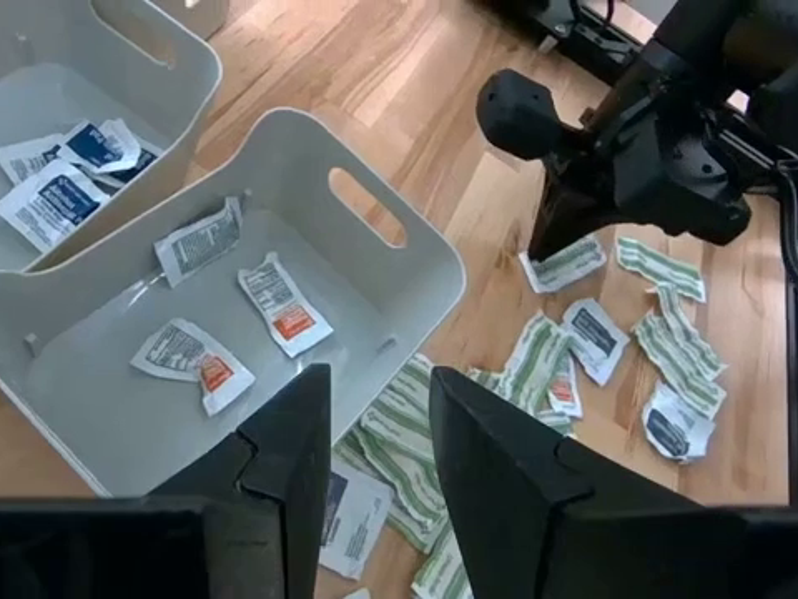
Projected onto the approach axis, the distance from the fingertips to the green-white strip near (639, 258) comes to 34.0 cm.
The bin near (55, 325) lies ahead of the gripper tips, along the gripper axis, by 14.5 cm.
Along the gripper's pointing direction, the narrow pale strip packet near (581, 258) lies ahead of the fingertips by 31.7 cm.
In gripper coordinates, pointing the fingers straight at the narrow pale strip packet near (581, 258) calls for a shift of 18.7 cm right and 5.7 cm down.
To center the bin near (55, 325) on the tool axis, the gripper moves 14.5 cm left and 4.4 cm down.
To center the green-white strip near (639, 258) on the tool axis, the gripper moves 24.7 cm right and 6.3 cm down.
